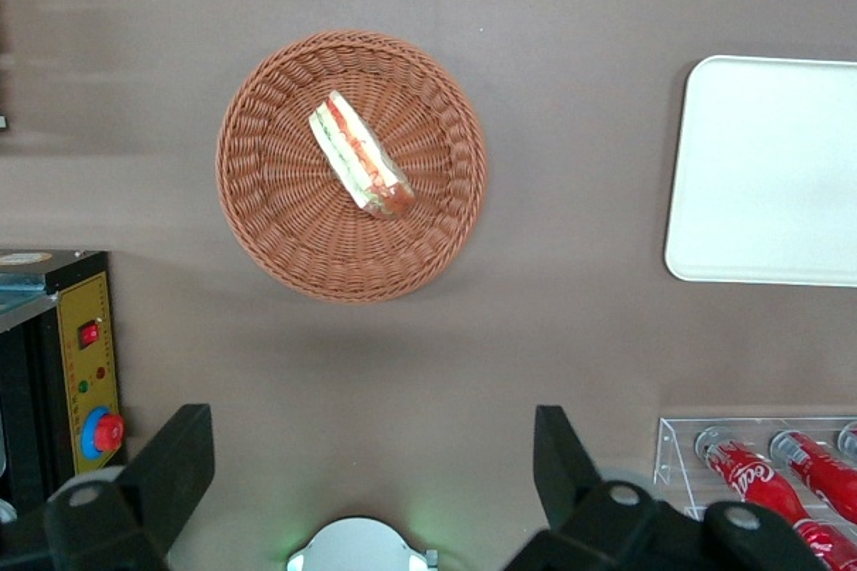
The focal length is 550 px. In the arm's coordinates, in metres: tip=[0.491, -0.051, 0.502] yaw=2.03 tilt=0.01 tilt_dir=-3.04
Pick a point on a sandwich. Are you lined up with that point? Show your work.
Sandwich: at (361, 157)
Going straight down, the gripper lands at: (405, 217)
Gap right in the picture ≈ -0.040 m
Gap up in the picture ≈ 0.070 m
Picture right, in the arm's axes = (cos(yaw), sin(yaw)) = (cos(2.03), sin(2.03)) = (-0.443, 0.896)
Picture up, in the arm's axes = (-sin(yaw), cos(yaw)) = (-0.896, -0.443)
Move = gap right × picture right + gap up × picture up = -0.040 × (-0.443, 0.896) + 0.070 × (-0.896, -0.443) = (-0.045, -0.067) m
Goal = tip + move = (0.491, -0.051) + (-0.045, -0.067) = (0.446, -0.118) m
Length of the move = √((-0.045)² + (-0.067)²) = 0.081 m
Lined up (within 0.02 m)? 0.081 ≥ 0.02, so no
